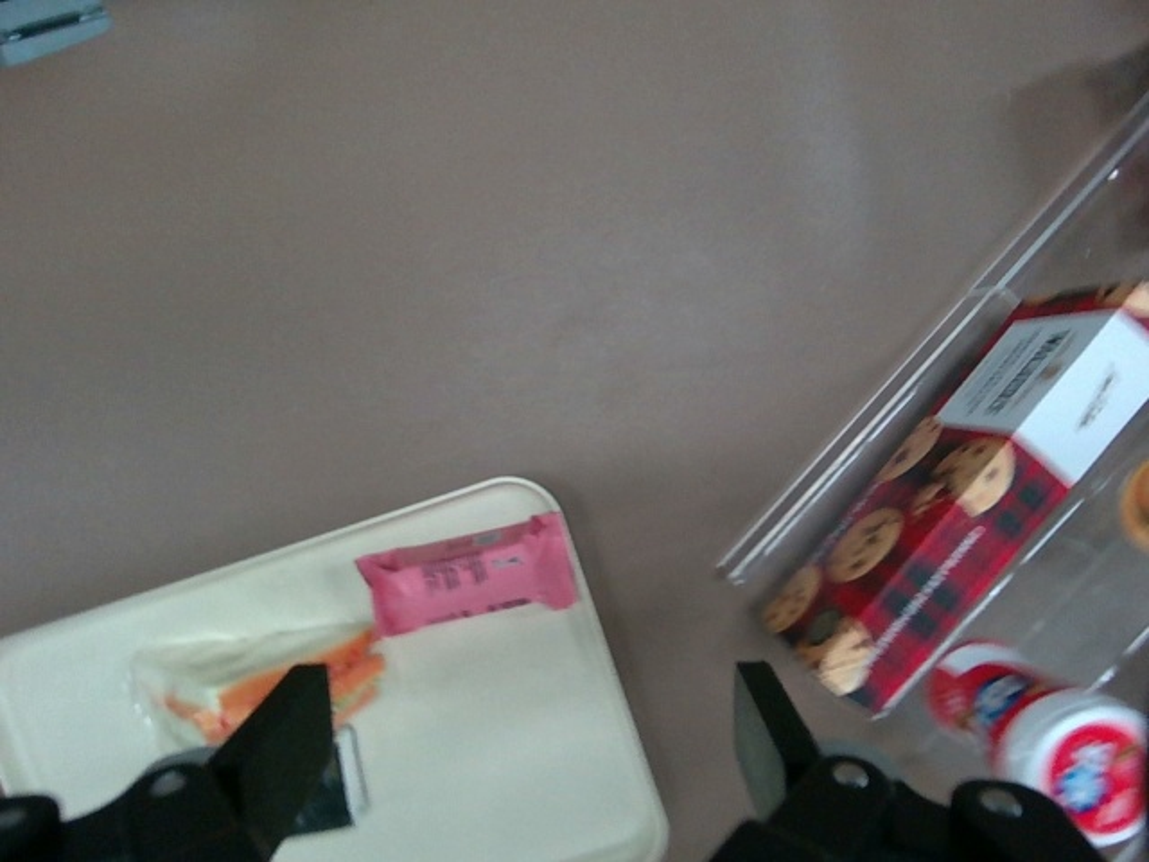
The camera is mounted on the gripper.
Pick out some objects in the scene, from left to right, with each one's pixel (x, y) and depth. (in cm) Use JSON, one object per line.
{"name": "wrapped sandwich", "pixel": [194, 692], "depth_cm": 40.6}
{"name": "pink snack package", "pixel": [413, 588], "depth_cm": 39.7}
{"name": "white tray", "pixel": [508, 735], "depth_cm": 43.7}
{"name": "red cookie box", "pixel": [950, 509], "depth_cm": 32.2}
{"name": "clear plastic bin", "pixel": [1074, 600], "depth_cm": 42.2}
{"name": "red bottle white cap", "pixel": [1085, 749], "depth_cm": 26.5}

